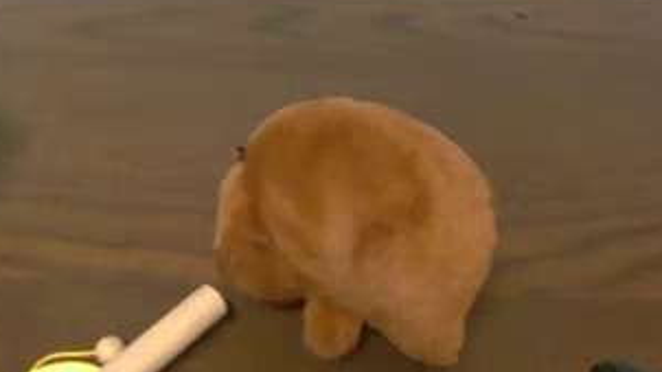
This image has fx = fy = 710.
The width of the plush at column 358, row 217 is 104 millimeters.
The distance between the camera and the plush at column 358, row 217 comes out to 246 millimeters.
